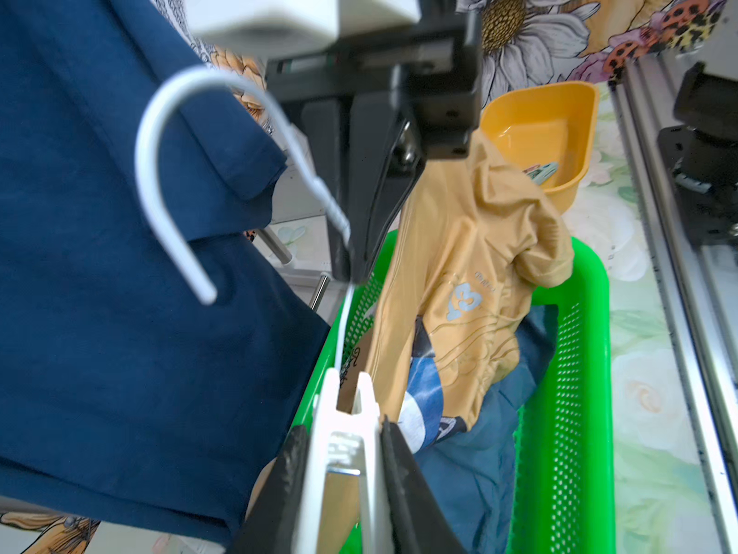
How far is the surface at (382, 494) away from the surface at (393, 132), in inches? Roughly is fine. -> 5 inches
Along the viewing direction, how far away is the surface at (393, 132), in inches? Roughly is fine. -> 5 inches
Say the depth of the surface at (640, 141). Use inches. Roughly is fine. -> 20 inches
Tell me how far into the scene the surface at (29, 481) sits, measured from the camera. Use inches. Roughly is fine. -> 10 inches
What's the range from the camera to the surface at (636, 188), in inches? Roughly is fine. -> 18 inches
What's the length of the vector from the surface at (636, 188) to the surface at (555, 527), in inches? Roughly is fine. -> 17 inches
